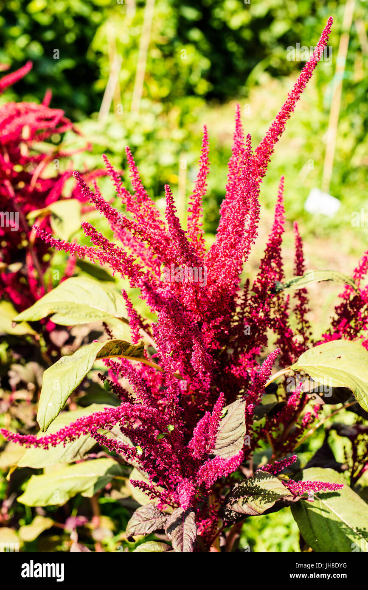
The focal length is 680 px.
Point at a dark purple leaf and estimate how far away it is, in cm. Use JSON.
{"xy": [231, 431], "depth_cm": 81.2}
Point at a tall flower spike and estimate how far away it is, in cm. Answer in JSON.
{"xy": [289, 105], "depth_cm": 78.4}
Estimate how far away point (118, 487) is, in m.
1.18
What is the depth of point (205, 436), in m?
0.79
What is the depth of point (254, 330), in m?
0.88
